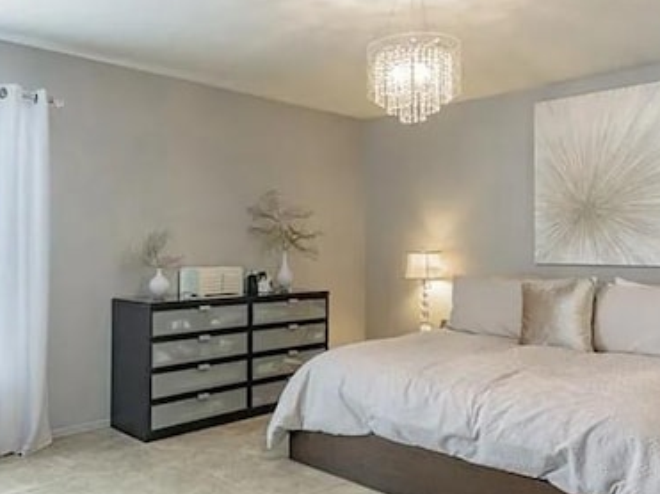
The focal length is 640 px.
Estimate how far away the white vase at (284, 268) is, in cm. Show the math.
Edge pixels: (288, 251), (279, 289)
True size ≈ 29.6 cm
Apparent size = √((288 − 279)² + (289 − 251)²) = 39 px
Depth = focal length × true size / apparent size = 640 × 29.6 / 39 = 485.7 cm
